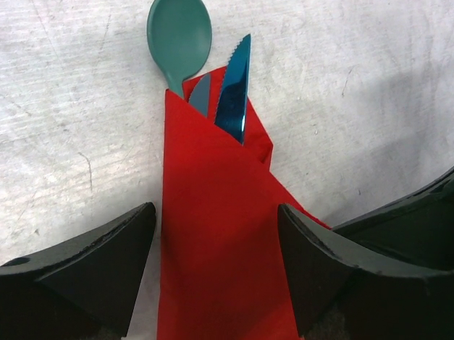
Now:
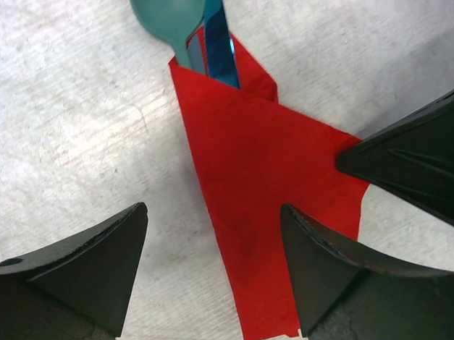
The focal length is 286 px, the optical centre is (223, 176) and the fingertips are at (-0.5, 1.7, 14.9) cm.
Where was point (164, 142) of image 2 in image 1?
[110, 204]
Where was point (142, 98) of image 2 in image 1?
[94, 148]
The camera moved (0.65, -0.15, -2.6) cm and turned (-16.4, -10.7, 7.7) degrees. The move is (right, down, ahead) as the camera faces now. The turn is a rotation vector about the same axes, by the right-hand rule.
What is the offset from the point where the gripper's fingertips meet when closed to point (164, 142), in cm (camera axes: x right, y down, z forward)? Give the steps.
Match in image 1: (110, 204)
Lens distortion: small
Corrected for the turn = (110, 204) rotated by (16.4, 10.7, -7.7) degrees = (167, 133)
Parallax in y = 133 - 142 = -9 px, too small to triangulate
Depth ≈ 18.1 cm
Right of the camera = (x - centre x) · depth / focal length = (164 - 223) · 18.1 / 286 = -3.7 cm
Down from the camera = (y - centre y) · depth / focal length = (142 - 176) · 18.1 / 286 = -2.2 cm
Offset = (right, down, depth) - fingertips = (-3.7, -2.2, 18.1) - (-0.5, 1.7, 14.9) = (-3.2, -3.9, 3.2) cm
If I closed now, would that point be between the fingertips? no
